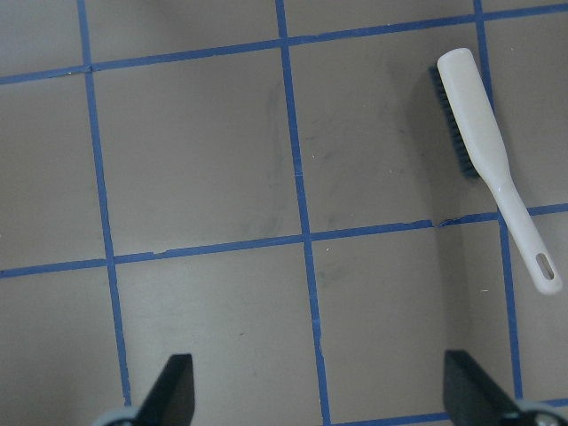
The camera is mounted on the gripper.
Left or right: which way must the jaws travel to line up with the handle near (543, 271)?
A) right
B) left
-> A
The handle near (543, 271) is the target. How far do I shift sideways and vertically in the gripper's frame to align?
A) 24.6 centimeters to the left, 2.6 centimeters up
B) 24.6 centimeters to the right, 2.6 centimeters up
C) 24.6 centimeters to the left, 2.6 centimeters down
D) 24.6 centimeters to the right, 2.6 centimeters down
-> D
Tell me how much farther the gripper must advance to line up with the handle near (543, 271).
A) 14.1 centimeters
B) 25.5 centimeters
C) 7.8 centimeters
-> B
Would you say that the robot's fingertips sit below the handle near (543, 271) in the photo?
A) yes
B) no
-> A
